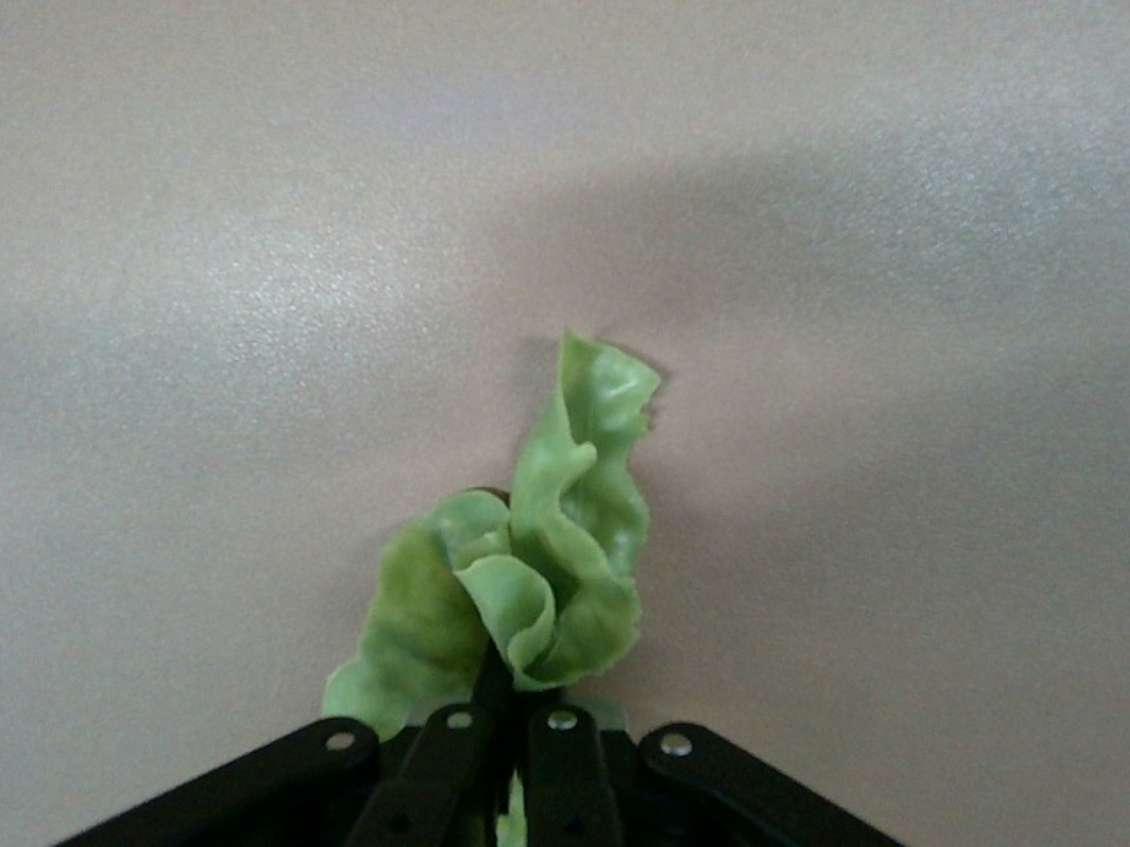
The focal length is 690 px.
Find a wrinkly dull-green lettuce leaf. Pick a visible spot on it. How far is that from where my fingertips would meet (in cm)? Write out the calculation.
Where the fingertips would meet: pixel (527, 689), depth: about 16.4 cm
Wrinkly dull-green lettuce leaf: pixel (535, 574), depth: about 13.2 cm
Forward = object depth - fingertip depth = 13.2 - 16.4 = -3.2 cm
Right of the fingertips: about 0.4 cm
Down from the fingertips: about -3.5 cm
Total distance = sqrt(forward^2 + right^2 + down^2) = sqrt((-3.2)^2 + 0.4^2 + (-3.5)^2) = 4.8 cm
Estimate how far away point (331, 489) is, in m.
0.15
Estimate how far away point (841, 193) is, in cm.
13.4
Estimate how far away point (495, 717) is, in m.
0.13
